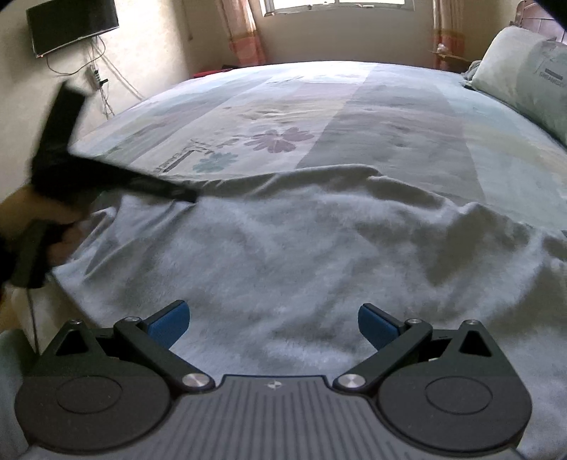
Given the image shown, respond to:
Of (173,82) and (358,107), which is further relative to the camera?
(173,82)

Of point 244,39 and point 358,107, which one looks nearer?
point 358,107

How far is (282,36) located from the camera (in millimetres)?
1931

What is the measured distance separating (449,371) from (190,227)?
0.839ft

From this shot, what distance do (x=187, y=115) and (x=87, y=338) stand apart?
0.697 metres

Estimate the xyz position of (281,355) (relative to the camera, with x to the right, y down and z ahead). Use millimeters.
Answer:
(4, 69, 153)

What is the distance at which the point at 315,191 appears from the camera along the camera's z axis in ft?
0.861

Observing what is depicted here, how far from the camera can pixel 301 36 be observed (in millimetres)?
1873

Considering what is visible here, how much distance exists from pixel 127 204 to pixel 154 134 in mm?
327

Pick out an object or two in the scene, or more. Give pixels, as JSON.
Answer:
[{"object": "wall screen", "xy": [71, 25]}]

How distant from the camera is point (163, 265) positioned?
229 millimetres

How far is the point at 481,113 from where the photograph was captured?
42.3 cm

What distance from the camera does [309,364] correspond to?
145 millimetres

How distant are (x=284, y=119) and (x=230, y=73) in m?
1.114

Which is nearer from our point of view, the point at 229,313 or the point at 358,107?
the point at 229,313

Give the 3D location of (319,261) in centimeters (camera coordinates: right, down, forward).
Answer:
(3.4, 1.4, 20.4)

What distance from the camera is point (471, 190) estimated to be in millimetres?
241

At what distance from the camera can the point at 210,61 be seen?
226.5cm
